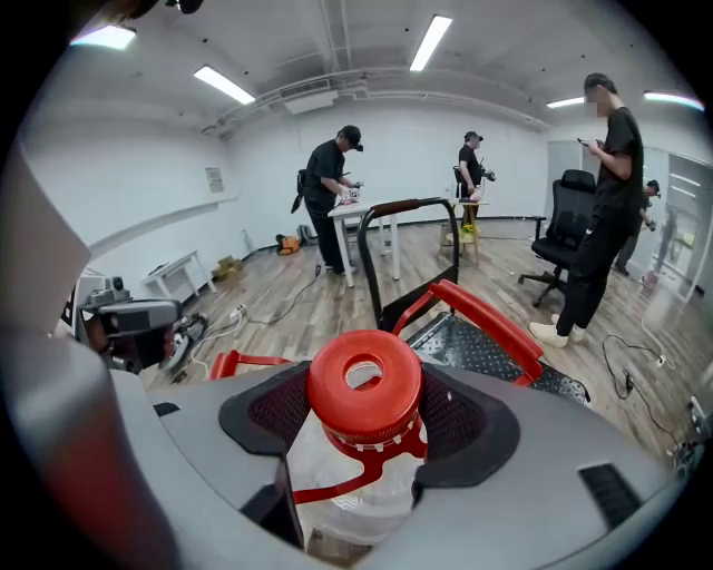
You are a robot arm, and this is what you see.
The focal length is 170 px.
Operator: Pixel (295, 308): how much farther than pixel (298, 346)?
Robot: 1.3 feet
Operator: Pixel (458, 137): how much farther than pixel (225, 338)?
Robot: 4.7 feet
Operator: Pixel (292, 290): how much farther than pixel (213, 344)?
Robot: 2.2 feet
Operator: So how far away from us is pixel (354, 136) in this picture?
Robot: 4.1 feet
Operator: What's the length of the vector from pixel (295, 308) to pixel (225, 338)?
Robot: 2.4 feet
